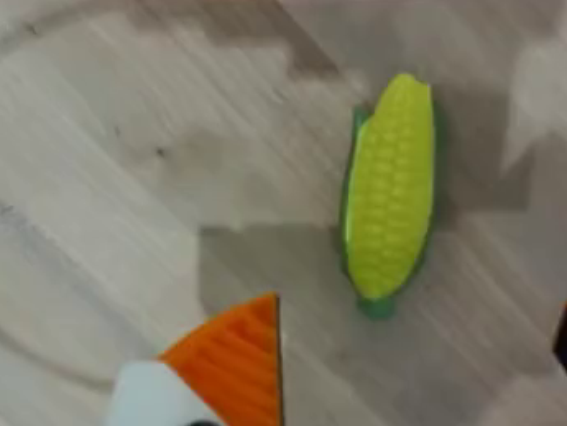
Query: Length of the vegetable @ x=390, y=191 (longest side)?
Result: Somewhere around 9.6 centimeters.
